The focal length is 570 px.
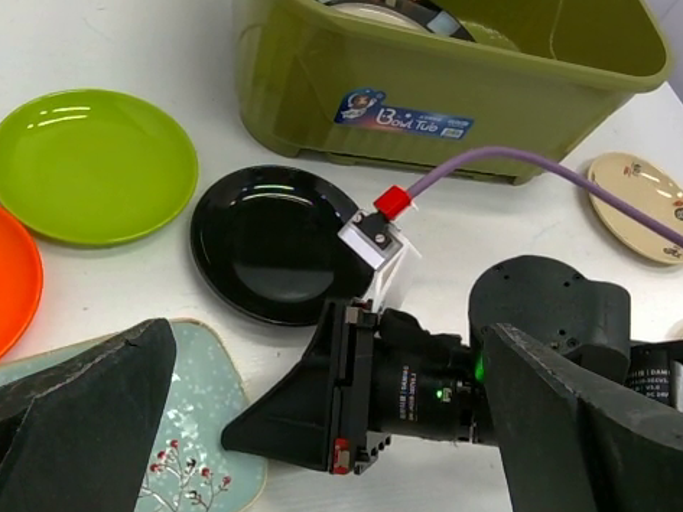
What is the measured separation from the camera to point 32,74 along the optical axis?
48.5 centimetres

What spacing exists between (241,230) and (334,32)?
6.53 inches

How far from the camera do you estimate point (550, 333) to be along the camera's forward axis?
23.8 centimetres

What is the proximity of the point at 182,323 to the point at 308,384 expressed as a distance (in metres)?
0.115

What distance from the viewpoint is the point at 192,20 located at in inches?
22.88

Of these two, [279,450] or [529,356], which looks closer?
[529,356]

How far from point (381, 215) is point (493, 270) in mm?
95

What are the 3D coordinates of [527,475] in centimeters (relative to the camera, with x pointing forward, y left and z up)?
(11.2, -3.7, -4.4)

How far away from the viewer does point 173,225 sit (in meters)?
0.449

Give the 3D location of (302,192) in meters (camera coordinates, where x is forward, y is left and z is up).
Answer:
(0.491, 0.034, 0.054)

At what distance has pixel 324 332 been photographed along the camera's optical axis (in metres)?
0.332

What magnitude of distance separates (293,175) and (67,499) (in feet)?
1.351

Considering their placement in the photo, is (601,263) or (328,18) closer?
(328,18)

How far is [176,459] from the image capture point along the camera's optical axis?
0.346 metres

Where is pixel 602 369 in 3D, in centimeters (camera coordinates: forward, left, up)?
(23.4, -11.0, -4.8)

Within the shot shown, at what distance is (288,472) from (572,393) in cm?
31.9

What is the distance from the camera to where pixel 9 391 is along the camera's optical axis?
3.78 inches

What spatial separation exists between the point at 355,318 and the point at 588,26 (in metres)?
0.466

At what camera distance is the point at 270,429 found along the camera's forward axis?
34.1cm

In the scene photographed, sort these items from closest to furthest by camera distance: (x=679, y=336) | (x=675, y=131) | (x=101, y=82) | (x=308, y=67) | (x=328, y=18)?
(x=328, y=18) < (x=308, y=67) < (x=101, y=82) < (x=679, y=336) < (x=675, y=131)

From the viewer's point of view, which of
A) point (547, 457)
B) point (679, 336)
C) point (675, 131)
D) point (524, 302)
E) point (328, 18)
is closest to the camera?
point (547, 457)

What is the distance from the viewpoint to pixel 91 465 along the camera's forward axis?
0.344ft

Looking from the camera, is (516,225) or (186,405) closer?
(186,405)
